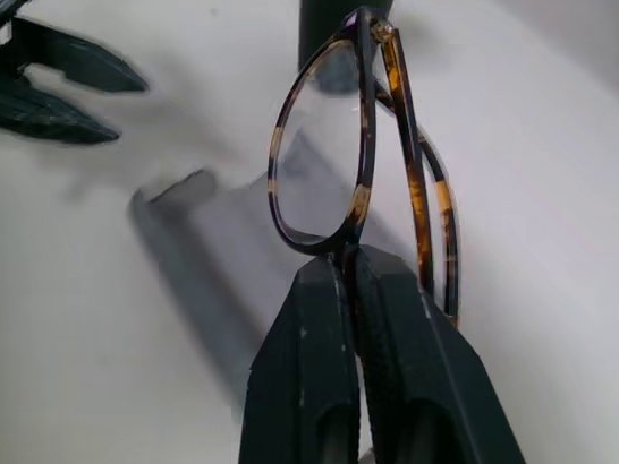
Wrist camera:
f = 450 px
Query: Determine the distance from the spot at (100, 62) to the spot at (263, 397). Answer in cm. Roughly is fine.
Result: 26cm
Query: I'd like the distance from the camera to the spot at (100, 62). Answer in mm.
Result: 257mm
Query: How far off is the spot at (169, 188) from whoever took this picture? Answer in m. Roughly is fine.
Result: 0.29m
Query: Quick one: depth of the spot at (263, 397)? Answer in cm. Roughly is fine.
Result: 6cm
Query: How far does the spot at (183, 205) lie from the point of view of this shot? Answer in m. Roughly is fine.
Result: 0.28m
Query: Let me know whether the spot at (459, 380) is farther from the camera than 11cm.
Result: no
